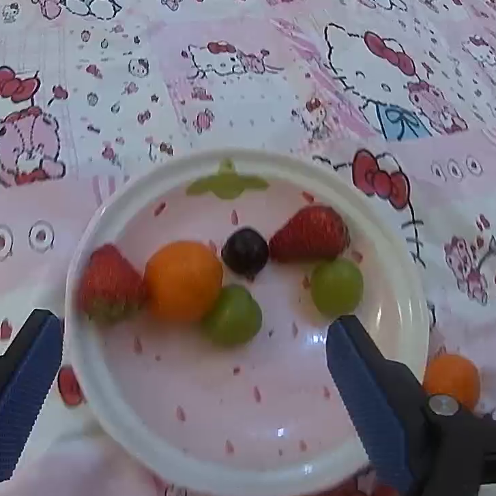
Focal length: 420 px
Q1. If a pointer landed on the red strawberry at (109, 283) when it was meant for the green grape at (233, 315), which direction would correct it, left or right?
A) right
B) left
A1. A

Q2. Measuring sideways from the red strawberry at (109, 283), which edge of the frame, right or left, could a ruler reach only in the longest distance?
A) right
B) left
A2. A

